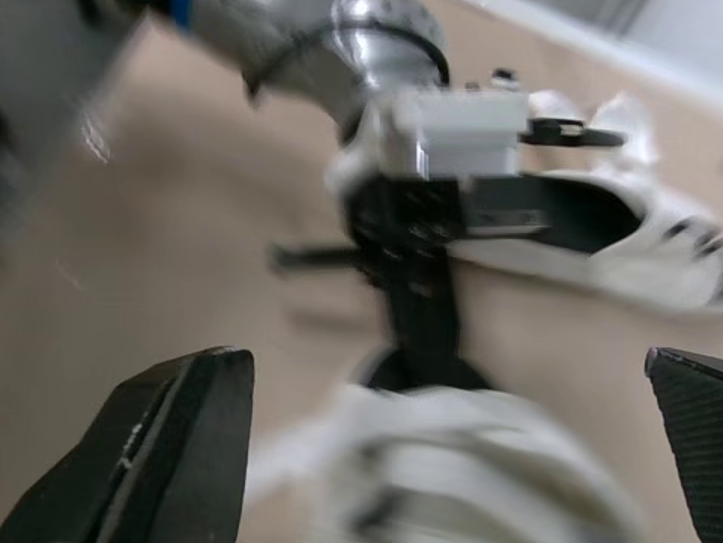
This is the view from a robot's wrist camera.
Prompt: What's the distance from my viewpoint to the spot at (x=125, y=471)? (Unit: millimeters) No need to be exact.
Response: 62 millimeters

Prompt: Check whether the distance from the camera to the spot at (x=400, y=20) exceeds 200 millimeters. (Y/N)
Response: Y

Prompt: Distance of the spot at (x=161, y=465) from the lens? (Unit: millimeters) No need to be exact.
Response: 65 millimeters

